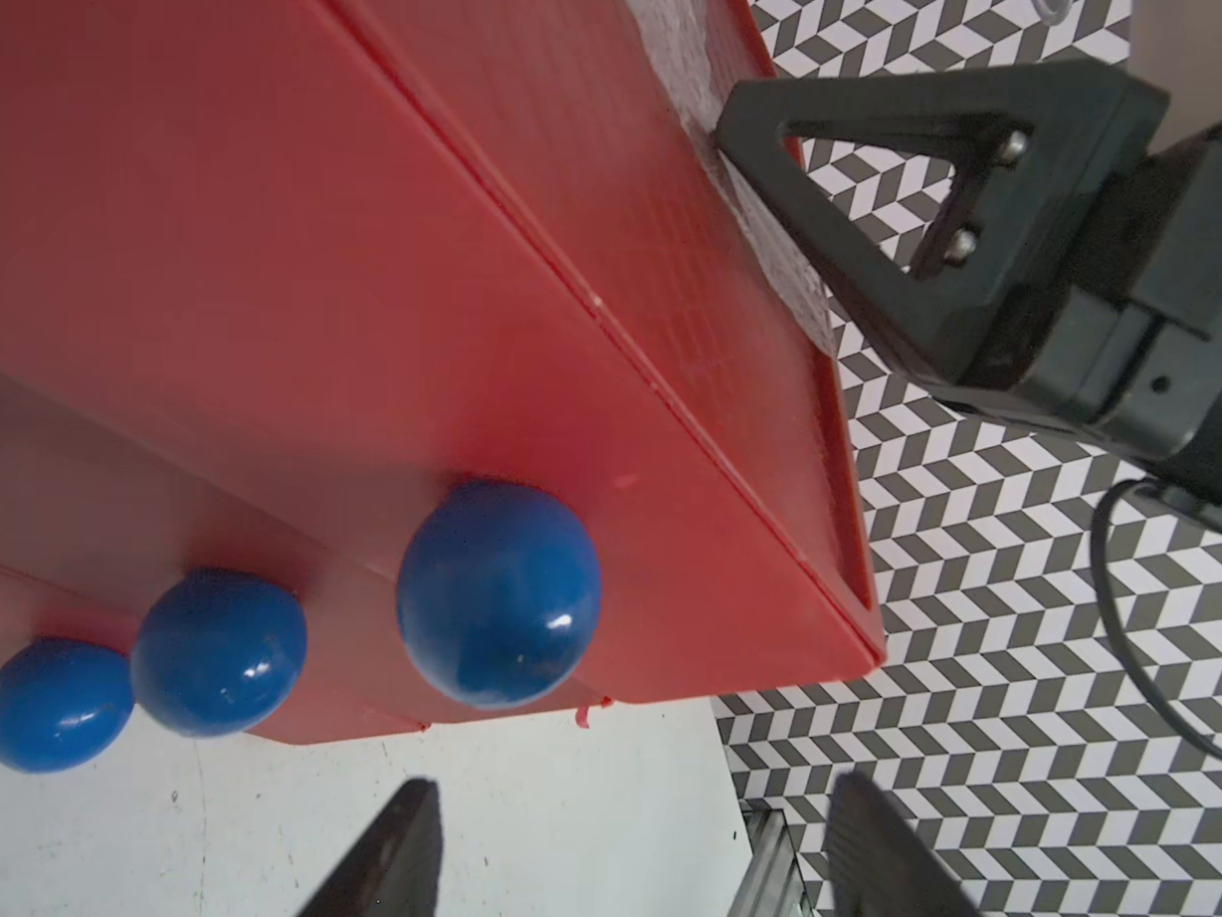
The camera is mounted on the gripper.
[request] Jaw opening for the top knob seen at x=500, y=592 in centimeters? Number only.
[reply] 2.9
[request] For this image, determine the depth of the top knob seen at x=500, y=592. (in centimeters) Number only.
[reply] 9.0
